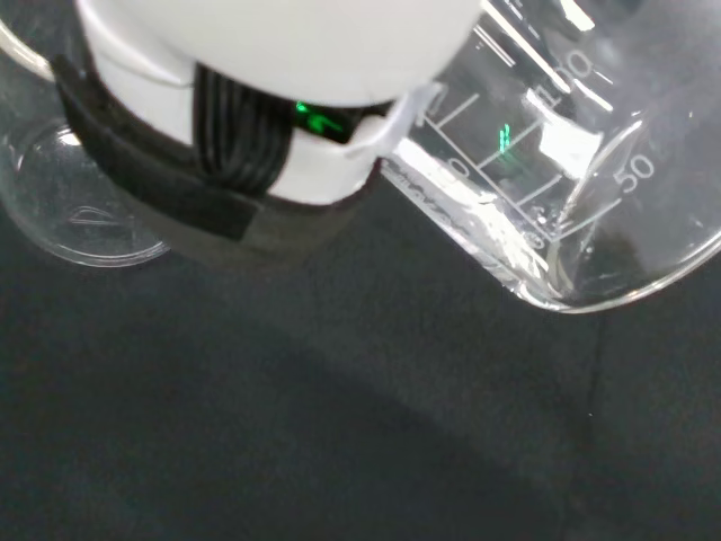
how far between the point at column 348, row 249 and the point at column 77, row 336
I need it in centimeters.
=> 10.1 centimeters
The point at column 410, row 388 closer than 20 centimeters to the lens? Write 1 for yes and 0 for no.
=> 0
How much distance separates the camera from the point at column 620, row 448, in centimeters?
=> 28.3 centimeters
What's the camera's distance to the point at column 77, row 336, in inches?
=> 8.4 inches
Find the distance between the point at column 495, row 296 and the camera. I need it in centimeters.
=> 28.6 centimeters
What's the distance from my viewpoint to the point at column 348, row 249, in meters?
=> 0.266 meters
